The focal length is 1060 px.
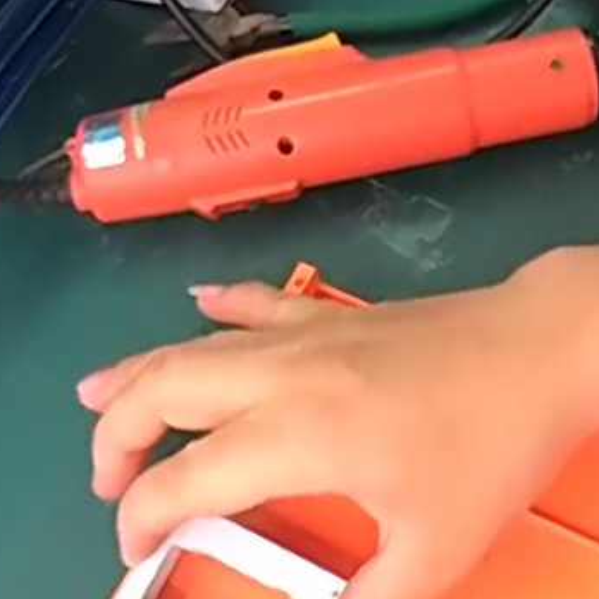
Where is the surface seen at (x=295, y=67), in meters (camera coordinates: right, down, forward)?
(-0.002, -0.084, 0.379)

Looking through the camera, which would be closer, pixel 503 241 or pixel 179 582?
pixel 179 582

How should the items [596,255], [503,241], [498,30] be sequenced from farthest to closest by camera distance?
[498,30] → [503,241] → [596,255]

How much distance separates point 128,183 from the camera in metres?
0.37

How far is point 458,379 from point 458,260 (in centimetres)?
9.8

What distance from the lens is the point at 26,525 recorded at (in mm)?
368

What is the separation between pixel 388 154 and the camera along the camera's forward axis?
1.233ft

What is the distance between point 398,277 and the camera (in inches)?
14.97

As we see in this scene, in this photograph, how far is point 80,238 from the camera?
0.40 metres

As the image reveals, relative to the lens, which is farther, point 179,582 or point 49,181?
point 49,181

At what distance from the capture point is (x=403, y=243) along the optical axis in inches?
15.16

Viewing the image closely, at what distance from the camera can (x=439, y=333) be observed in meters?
0.30

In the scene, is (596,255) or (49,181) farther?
(49,181)

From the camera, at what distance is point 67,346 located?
0.39 meters

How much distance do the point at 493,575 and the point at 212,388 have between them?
10.3 cm

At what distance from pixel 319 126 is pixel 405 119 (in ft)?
0.10

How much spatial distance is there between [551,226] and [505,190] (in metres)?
0.02

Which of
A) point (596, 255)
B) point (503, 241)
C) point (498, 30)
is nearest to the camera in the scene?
point (596, 255)

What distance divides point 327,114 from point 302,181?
0.03 metres

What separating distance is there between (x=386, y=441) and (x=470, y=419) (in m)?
0.02

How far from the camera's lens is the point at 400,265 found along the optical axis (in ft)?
1.25

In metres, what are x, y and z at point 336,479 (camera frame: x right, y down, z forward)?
(0.011, 0.046, 0.288)

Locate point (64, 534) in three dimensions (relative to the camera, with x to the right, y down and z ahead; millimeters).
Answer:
(-73, 73, 365)
